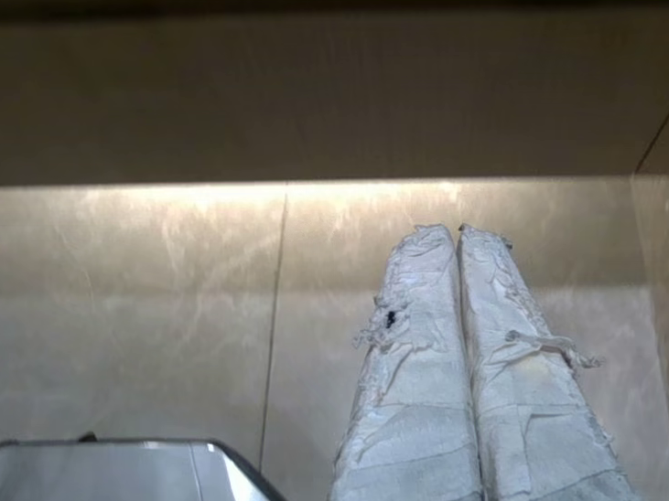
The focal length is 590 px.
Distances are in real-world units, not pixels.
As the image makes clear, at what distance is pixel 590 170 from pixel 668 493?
0.430m

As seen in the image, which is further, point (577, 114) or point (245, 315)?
point (245, 315)

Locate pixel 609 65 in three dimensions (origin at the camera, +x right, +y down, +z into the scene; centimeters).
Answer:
(25.3, -17.1, 52.3)

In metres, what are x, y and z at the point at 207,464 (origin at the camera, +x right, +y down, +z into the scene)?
(-0.122, 0.208, 0.577)

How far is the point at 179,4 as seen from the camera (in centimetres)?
49.7

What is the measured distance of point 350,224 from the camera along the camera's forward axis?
938 millimetres

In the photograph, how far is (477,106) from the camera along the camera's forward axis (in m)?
0.589

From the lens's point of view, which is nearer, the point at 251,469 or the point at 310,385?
the point at 251,469

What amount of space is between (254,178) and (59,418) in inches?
18.16

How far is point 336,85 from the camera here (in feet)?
1.881

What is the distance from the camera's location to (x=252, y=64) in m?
0.555

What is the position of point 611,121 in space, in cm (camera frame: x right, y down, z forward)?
(29.1, -13.7, 59.7)

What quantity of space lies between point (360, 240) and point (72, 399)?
1.566 ft

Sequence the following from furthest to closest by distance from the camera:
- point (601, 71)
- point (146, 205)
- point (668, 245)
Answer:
point (146, 205), point (668, 245), point (601, 71)

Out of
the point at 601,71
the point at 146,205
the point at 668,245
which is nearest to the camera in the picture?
the point at 601,71

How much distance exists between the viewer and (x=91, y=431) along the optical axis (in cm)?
86.4

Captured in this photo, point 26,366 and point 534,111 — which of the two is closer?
point 534,111

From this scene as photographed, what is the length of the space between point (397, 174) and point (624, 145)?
262 millimetres

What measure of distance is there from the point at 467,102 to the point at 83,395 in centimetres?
67.9

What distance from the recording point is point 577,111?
1.919 feet

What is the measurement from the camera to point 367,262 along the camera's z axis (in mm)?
905

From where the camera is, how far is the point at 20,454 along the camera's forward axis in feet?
1.999

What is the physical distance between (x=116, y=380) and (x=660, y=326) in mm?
784
